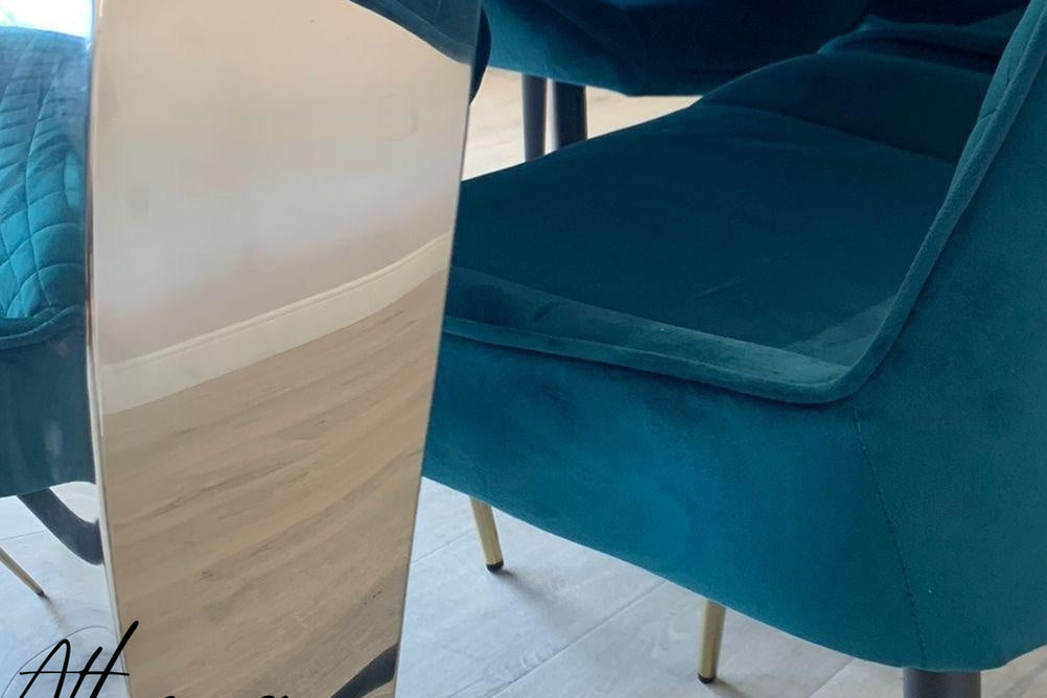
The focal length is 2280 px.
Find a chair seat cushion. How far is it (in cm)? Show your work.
Location: (722, 229)
Edges: (448, 318), (957, 154)
Size in the image = √((957 − 448)² + (318 − 154)²) = 535 px
True size ≈ 35.7 cm
Distance from the camera = focal length × true size / size in the image = 2280 × 35.7 / 535 = 152.1 cm
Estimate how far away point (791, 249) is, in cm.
149.4
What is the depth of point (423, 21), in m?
1.184
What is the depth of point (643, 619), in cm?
199.7
